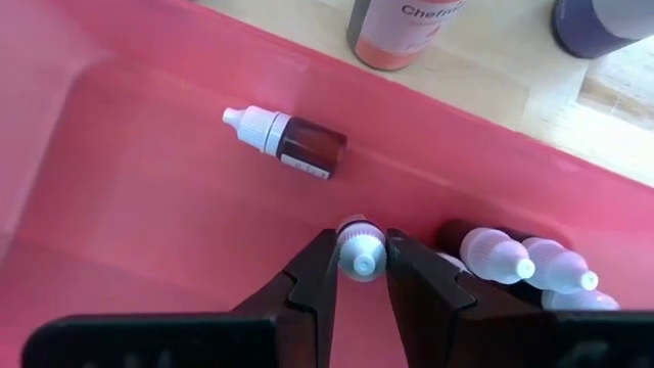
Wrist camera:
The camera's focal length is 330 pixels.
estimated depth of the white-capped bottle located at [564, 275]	0.105m
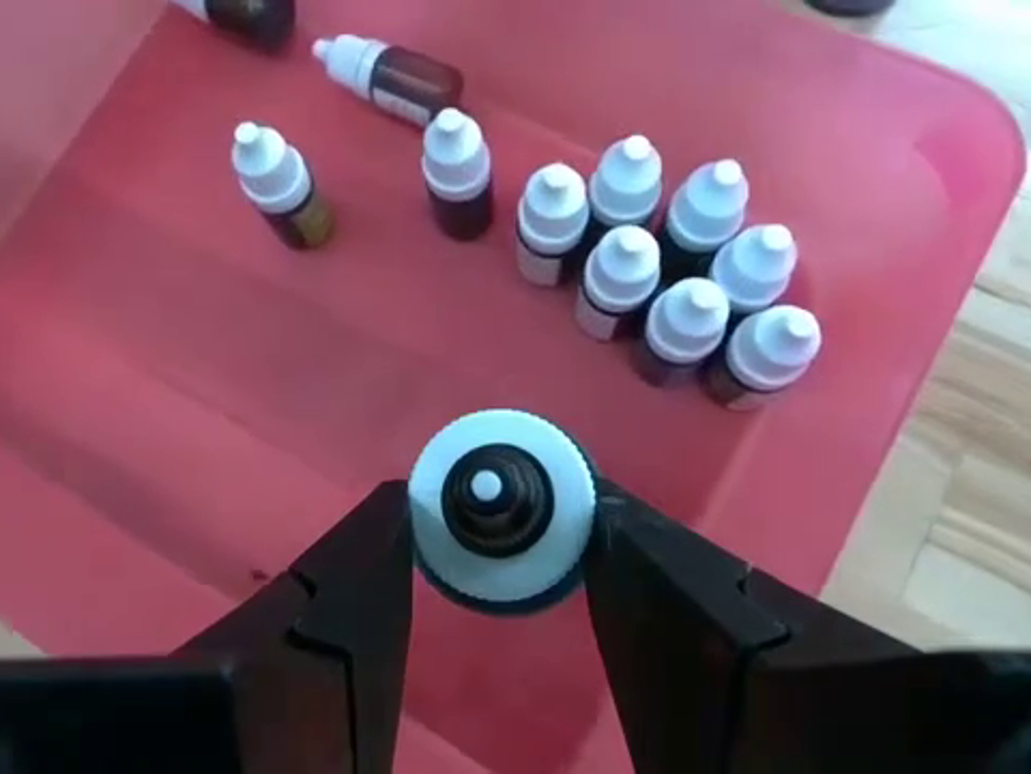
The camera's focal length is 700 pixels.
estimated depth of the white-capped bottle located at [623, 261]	0.164m
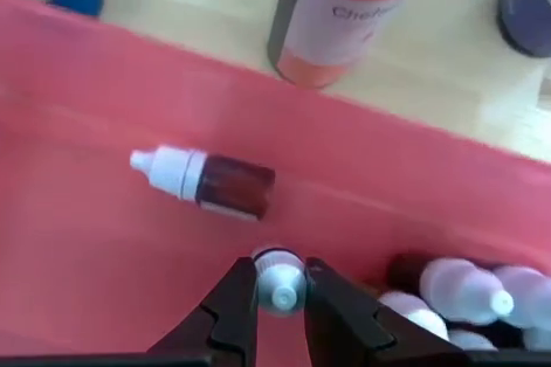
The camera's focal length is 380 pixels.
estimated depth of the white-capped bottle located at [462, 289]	0.104m
